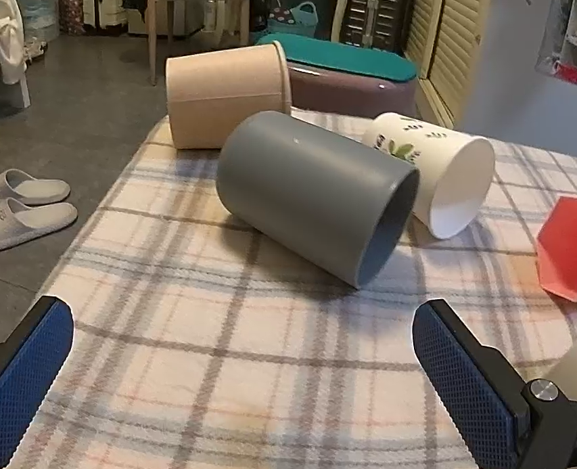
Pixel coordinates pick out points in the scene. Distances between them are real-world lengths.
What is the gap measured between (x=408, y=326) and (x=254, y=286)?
0.086 meters

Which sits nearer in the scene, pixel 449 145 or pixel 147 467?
pixel 147 467

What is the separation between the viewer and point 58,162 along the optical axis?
1.155 m

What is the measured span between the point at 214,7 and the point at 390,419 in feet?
8.873

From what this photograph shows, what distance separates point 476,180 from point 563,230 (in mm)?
72

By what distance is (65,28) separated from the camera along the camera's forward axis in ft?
7.507

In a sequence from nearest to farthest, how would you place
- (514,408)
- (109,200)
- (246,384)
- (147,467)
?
1. (514,408)
2. (147,467)
3. (246,384)
4. (109,200)

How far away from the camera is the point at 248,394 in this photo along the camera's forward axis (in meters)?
0.173

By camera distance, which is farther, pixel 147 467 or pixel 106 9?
pixel 106 9

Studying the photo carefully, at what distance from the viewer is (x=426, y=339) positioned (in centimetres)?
10.9

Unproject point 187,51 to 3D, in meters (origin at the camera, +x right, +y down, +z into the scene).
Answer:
(-0.543, -0.996, 2.079)

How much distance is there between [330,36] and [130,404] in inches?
94.45

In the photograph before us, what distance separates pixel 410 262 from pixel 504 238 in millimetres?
89

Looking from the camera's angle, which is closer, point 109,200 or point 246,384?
point 246,384

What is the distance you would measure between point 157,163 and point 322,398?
0.214 metres

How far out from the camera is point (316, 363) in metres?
0.190

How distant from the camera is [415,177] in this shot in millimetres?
223

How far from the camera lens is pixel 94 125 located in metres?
1.366

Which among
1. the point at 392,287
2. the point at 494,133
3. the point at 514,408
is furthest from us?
the point at 494,133

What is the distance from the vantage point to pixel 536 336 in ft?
0.691

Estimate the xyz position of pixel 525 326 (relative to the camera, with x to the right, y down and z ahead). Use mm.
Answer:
(142, 58, 216)

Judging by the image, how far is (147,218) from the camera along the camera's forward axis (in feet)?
0.830

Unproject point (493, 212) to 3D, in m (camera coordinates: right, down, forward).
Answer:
(0.163, -0.013, 0.303)
